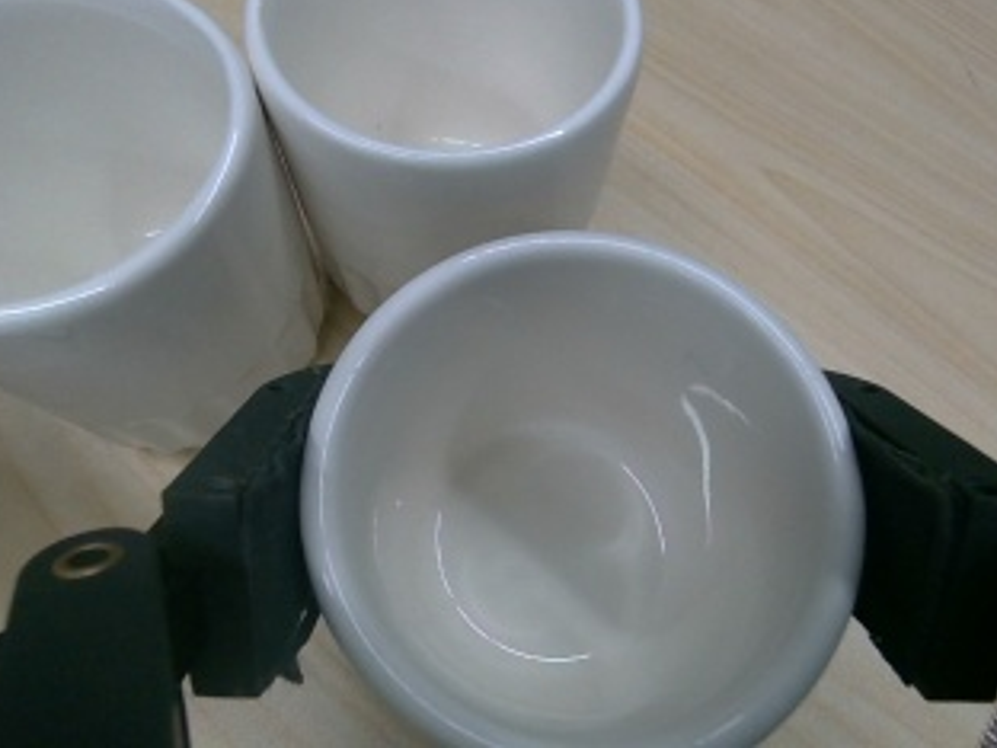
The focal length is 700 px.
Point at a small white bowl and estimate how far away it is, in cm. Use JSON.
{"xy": [576, 378], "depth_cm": 9.9}
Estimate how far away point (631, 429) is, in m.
0.103
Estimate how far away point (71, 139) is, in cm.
12.7
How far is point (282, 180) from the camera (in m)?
0.113
